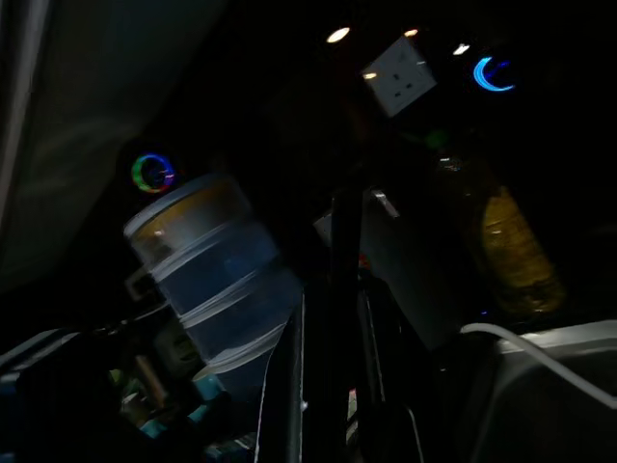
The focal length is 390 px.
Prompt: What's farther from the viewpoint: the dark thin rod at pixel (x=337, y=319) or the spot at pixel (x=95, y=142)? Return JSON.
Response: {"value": "spot at pixel (x=95, y=142)"}

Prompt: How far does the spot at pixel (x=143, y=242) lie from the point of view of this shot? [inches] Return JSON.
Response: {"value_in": 26.0}

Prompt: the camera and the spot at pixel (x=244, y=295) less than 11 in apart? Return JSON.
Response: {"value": false}

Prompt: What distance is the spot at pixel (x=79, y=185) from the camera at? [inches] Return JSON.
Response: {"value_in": 32.1}

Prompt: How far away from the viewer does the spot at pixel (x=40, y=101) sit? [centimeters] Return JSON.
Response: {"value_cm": 51.4}

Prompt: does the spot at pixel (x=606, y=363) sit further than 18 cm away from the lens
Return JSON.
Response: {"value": true}

